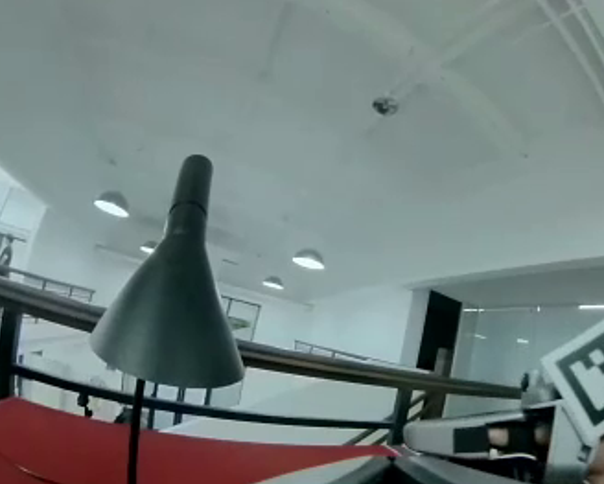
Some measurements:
the surface at x=509, y=91 to the surface at x=468, y=280 dist ... 7ft
the surface at x=531, y=249 depth (from camera) ... 7ft
the surface at x=240, y=216 distance from viewpoint ... 21ft
